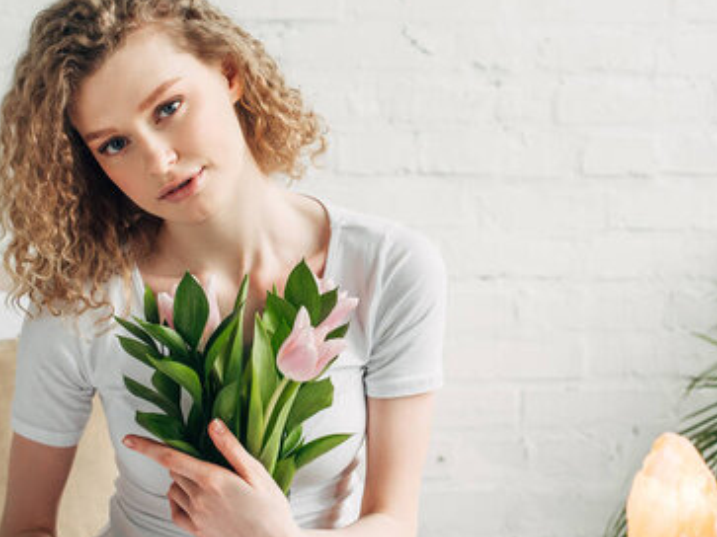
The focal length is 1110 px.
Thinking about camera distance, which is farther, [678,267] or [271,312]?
[678,267]

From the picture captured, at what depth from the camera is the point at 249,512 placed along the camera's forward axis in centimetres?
102

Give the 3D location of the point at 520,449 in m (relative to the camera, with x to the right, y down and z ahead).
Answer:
(0.33, 0.37, 2.29)

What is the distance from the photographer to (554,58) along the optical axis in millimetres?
2196

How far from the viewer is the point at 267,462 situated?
106 cm

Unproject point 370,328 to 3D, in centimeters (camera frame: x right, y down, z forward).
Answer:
(1, 7, 131)

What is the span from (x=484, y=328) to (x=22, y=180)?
1.21 metres

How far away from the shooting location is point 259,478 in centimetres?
103

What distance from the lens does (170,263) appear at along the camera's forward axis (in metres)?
1.34

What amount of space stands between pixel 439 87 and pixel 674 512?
0.91m

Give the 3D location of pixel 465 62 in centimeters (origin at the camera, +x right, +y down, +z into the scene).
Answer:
(21, -40, 217)

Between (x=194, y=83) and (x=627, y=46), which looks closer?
(x=194, y=83)

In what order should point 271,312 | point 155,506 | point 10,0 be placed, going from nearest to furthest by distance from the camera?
1. point 271,312
2. point 155,506
3. point 10,0

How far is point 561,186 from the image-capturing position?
2.23 m

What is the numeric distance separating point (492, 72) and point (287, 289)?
1.25 m

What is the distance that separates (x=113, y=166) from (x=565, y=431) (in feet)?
4.54

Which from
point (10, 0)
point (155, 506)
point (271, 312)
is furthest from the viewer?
point (10, 0)

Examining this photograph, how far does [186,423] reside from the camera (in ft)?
3.49

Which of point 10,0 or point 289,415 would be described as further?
point 10,0

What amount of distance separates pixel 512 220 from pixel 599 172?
0.20 metres

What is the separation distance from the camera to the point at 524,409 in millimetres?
2280

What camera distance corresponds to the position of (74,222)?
51.2 inches

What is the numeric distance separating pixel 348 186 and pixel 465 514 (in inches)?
28.2
